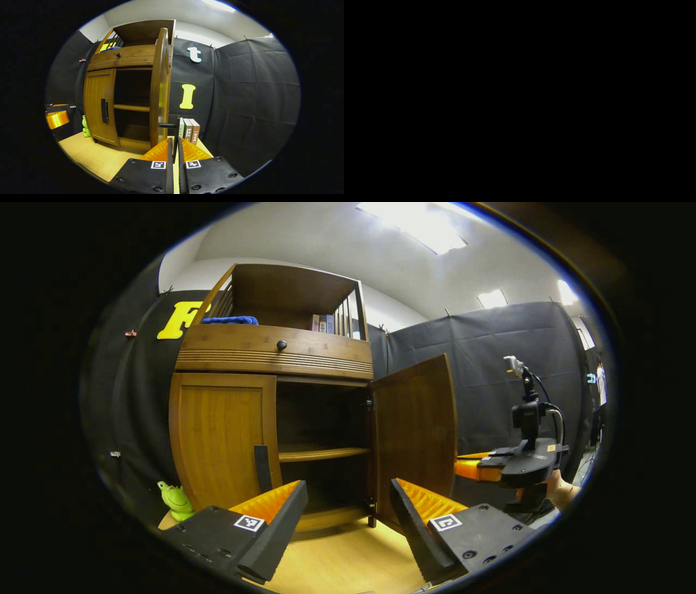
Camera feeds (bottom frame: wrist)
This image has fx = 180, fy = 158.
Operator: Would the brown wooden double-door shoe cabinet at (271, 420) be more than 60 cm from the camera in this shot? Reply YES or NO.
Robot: NO
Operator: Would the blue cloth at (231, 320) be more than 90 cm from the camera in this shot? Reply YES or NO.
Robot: NO
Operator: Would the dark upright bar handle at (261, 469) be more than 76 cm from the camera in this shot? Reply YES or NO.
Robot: NO
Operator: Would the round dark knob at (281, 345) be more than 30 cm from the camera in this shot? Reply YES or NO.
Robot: YES
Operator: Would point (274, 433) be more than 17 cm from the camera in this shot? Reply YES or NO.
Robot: YES
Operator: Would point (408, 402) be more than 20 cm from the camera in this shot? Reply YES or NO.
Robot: YES
